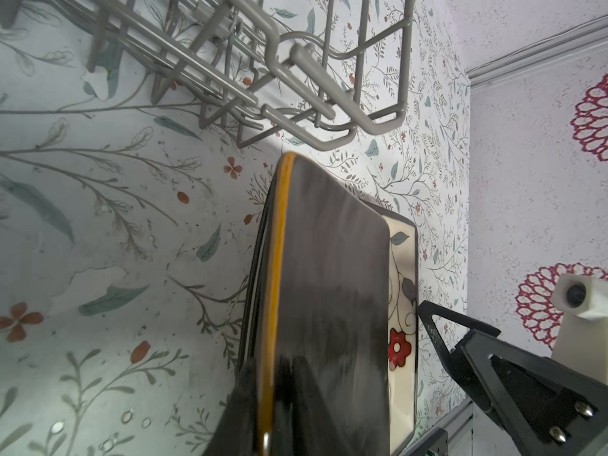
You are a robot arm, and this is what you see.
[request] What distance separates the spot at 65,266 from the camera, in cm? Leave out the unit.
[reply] 11.0
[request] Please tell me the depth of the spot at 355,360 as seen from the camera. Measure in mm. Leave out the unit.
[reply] 154
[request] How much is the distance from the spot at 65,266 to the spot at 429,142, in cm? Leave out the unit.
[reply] 51.7
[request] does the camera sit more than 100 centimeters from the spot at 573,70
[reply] No.
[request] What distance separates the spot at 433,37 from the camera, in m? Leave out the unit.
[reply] 0.502
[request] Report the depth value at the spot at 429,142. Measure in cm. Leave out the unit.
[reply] 47.4
